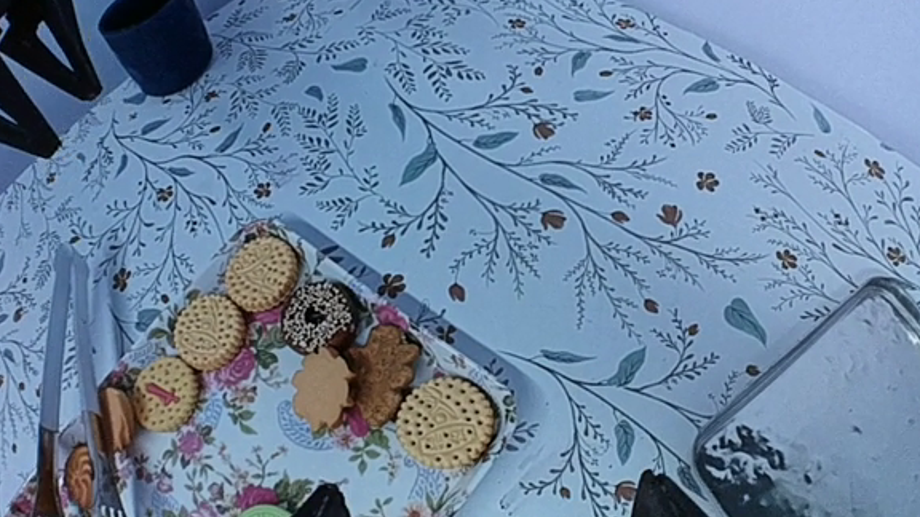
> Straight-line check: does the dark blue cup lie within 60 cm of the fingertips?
yes
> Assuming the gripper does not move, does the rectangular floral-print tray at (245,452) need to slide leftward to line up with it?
no
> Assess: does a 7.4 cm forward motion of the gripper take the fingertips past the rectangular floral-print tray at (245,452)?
no
